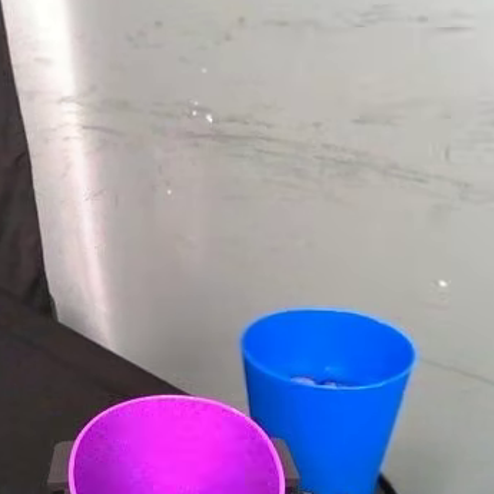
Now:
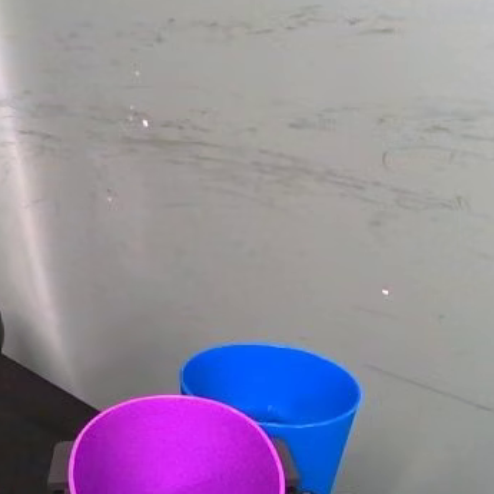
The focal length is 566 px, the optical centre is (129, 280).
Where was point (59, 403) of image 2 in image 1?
[125, 372]
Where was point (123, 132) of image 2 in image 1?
[187, 127]
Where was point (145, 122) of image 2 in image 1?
[209, 117]
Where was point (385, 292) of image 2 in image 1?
[440, 283]
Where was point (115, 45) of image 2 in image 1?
[183, 43]
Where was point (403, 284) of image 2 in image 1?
[461, 275]
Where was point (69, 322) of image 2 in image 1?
[121, 313]
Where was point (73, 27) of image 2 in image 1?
[143, 27]
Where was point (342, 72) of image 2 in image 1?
[409, 68]
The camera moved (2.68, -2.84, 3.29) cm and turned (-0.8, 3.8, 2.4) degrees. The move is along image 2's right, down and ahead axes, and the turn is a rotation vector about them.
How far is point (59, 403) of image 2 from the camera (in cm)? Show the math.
Match in image 1: (125, 372)
Lens distortion: small
With the camera's turn undone = (125, 372) rotated by (0.8, -3.8, -2.4) degrees = (91, 365)
Parallax in y = 365 − 403 = -38 px
Pixels from centre = 365 − 280 = 85 px
Depth = (focal length × move down − pixels from centre × move ahead) / parallax = (566 × (-2.84) − 85 × 3.29) / (-38) = (-1607.44 − 279.65) / (-38) = -1887.09 / (-38) = 49.7 cm
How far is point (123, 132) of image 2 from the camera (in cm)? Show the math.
Match in image 1: (187, 127)
Lens distortion: small
With the camera's turn undone = (187, 127) rotated by (0.8, -3.8, -2.4) degrees = (143, 118)
Parallax in x = 143 − 123 = 20 px
Pixels from centre = 143 − 129 = 14 px
Depth = (focal length × move right − pixels from centre × move ahead) / parallax = (566 × 2.68 − 14 × 3.29) / 20 = (1516.88 − 46.06) / 20 = 1470.82 / 20 = 73.5 cm
